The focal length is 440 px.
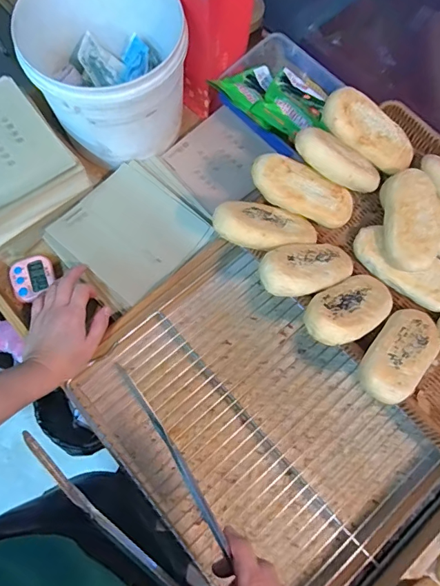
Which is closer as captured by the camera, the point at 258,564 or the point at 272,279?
the point at 258,564

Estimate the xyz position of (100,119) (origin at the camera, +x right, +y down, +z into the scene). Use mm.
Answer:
(-160, -232, 586)

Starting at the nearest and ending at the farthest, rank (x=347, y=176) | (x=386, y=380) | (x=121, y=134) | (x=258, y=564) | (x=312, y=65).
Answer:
(x=258, y=564)
(x=386, y=380)
(x=347, y=176)
(x=121, y=134)
(x=312, y=65)

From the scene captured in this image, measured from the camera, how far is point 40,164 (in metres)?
0.591

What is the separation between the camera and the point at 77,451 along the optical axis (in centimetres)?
113.7

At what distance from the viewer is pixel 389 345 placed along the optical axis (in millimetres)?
492

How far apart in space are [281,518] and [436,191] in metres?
0.459

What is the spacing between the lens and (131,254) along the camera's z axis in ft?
2.089

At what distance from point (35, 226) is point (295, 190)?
368 mm

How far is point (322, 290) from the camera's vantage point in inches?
20.11

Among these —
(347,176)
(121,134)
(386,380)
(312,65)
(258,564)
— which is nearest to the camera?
(258,564)

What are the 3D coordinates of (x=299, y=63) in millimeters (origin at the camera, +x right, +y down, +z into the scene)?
(131, -378, 721)

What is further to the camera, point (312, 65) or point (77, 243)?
point (312, 65)

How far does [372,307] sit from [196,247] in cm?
25.3

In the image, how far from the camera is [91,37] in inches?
26.09

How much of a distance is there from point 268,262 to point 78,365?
0.267 meters

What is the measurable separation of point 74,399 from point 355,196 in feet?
1.546

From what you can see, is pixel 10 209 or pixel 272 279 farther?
pixel 10 209

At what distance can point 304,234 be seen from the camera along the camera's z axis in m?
0.568

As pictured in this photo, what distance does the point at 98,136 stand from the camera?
0.621 m

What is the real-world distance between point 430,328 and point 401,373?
95 mm

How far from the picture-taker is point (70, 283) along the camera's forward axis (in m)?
0.573

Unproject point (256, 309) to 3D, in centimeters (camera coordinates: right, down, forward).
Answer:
(5.3, 2.3, 62.9)
